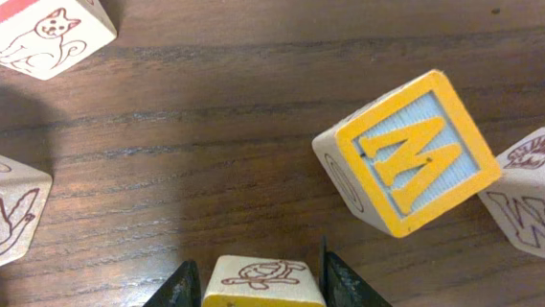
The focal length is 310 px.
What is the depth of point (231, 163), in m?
0.102
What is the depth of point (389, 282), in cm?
10.3
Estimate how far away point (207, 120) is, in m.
0.102
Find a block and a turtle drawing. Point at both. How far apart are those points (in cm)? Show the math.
Block: pixel (406, 158), depth ≈ 7.1 cm
Turtle drawing: pixel (261, 273), depth ≈ 8.4 cm
Difference in the image plane ≈ 4.5 cm
Depth difference = 8.4 - 7.1 = 1.3 cm
Distance = √(difference in the image plane² + depth difference²) = √(4.5² + 1.3²) = 4.7 cm
